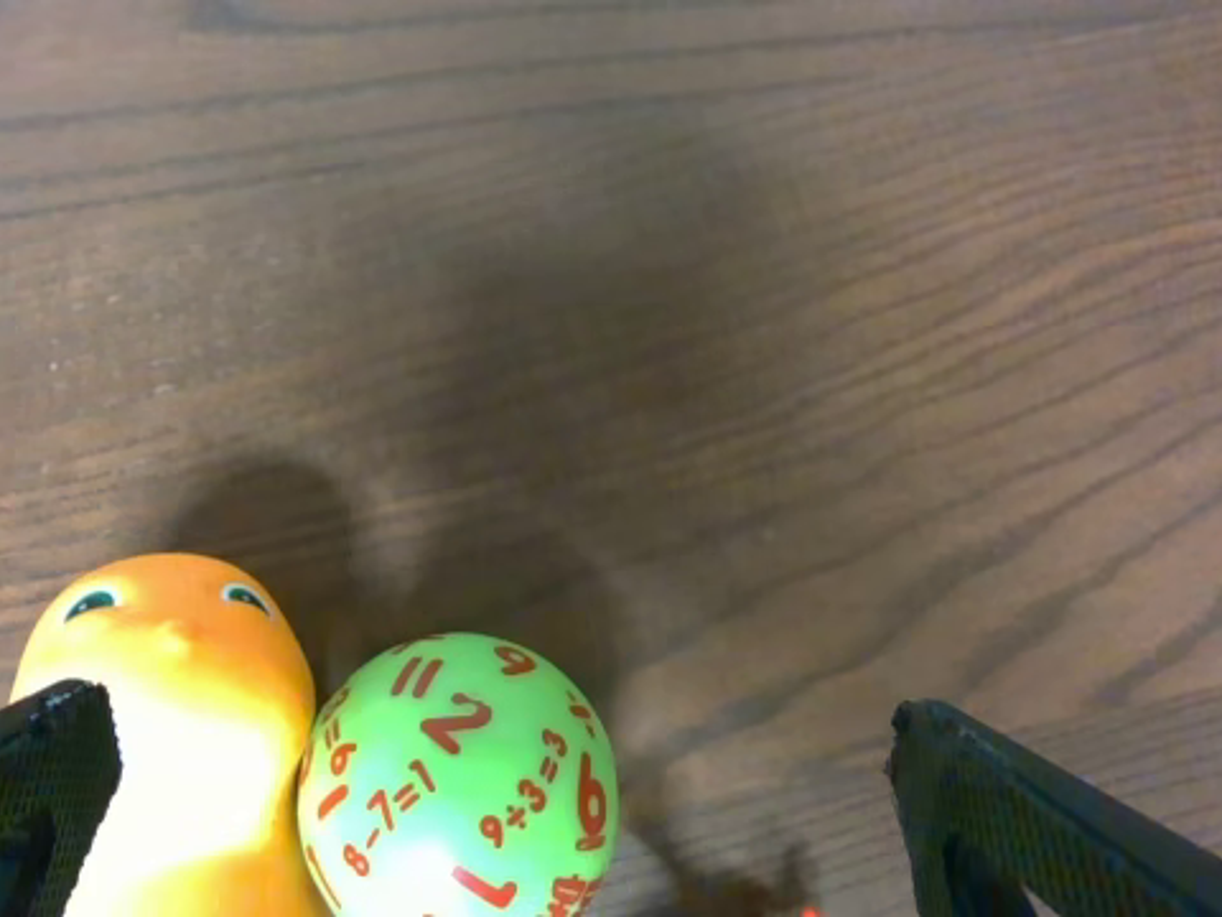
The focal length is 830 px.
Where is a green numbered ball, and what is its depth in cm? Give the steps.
Location: (456, 765)
Opposite edges: (301, 775), (614, 775)
Size in pixels = 614 - 301 = 313 px
Actual size ≈ 6.1 cm
Distance = focal length * actual size / size in pixels = 830 * 6.1 / 313 = 16.2 cm
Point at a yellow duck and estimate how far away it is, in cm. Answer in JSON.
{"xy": [166, 627], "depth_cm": 15.6}
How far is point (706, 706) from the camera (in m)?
0.21
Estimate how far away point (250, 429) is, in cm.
22.9
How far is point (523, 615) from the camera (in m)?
0.22
